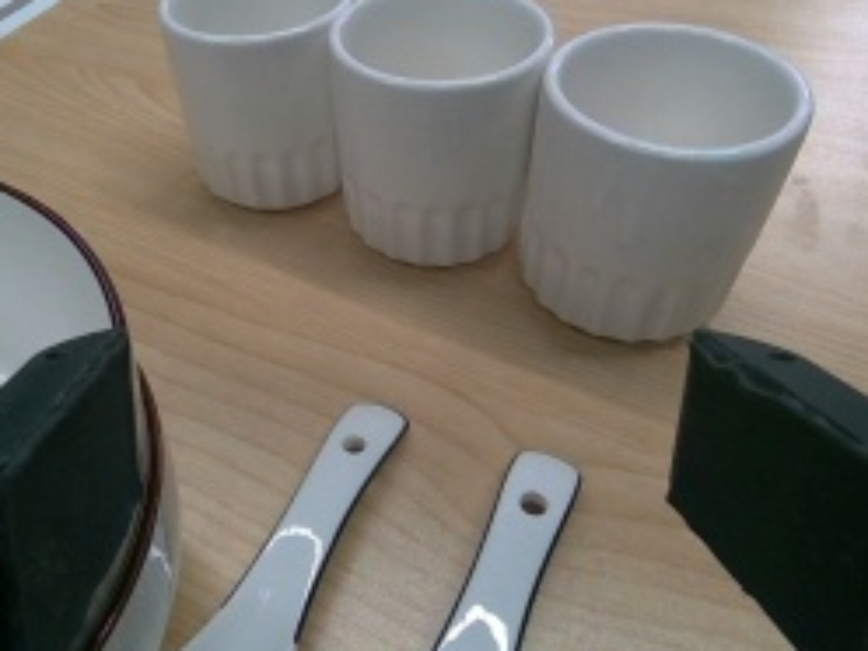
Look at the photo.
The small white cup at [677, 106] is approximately fifty-eight millimetres in width.
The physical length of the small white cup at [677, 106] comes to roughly eighty-five millimetres.
